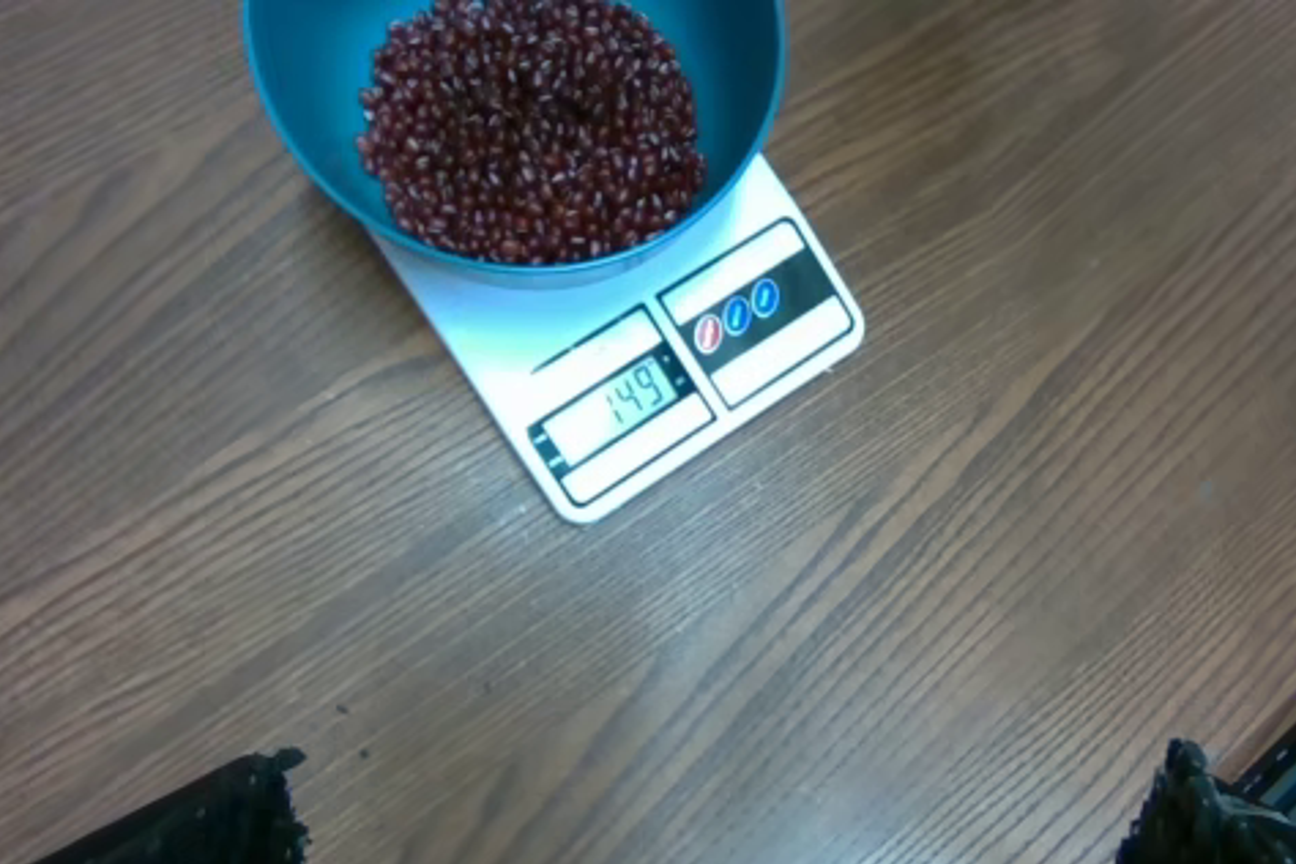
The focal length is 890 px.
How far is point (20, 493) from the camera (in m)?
0.331
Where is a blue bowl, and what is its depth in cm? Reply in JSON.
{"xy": [313, 39], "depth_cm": 29.7}
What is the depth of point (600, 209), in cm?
32.1
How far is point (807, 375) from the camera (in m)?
0.374
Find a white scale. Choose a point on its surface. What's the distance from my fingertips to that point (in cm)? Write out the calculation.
Where the fingertips would meet: pixel (723, 809), depth ≈ 9.5 cm
White scale: pixel (624, 367), depth ≈ 35.7 cm
Ahead = object depth − fingertip depth = 35.7 − 9.5 = 26.2 cm
Right of the fingertips ≈ -4.2 cm
Down from the fingertips ≈ -8.5 cm
Distance = √(ahead² + right² + down²) = √(26.2² + (-4.2)² + (-8.5)²) = 27.9 cm
